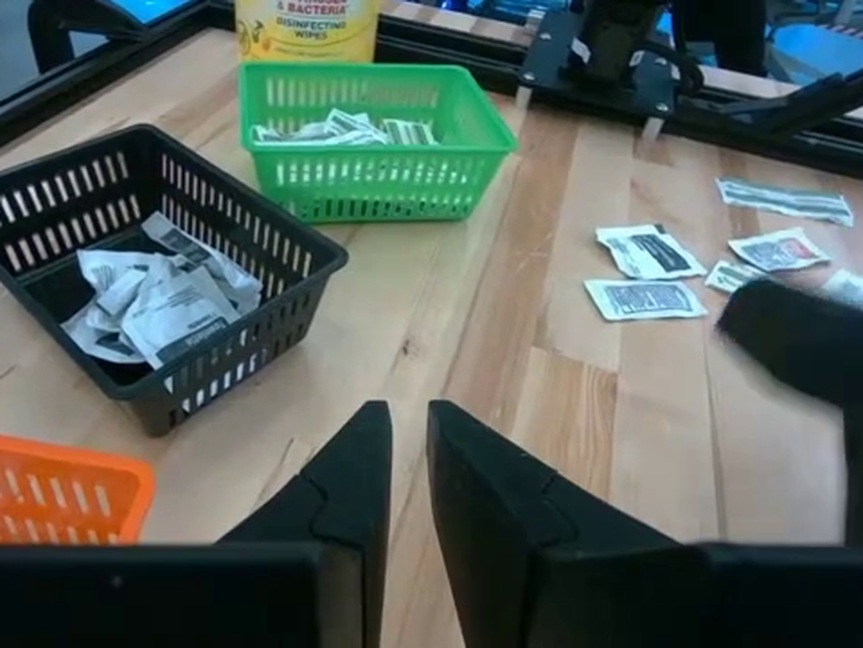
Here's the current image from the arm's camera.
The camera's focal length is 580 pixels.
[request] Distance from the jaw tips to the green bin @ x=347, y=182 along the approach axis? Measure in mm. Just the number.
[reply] 243
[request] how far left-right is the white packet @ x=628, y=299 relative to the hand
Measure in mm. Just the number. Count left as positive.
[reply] -142
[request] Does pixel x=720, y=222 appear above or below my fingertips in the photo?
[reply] Above
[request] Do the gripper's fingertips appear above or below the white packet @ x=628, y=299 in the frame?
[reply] Below
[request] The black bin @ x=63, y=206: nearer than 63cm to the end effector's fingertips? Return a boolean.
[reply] True
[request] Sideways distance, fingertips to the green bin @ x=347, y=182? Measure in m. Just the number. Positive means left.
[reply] 0.017
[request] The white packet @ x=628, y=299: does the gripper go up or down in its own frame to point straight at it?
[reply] down
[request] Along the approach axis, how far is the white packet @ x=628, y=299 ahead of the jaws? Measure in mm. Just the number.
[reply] 219
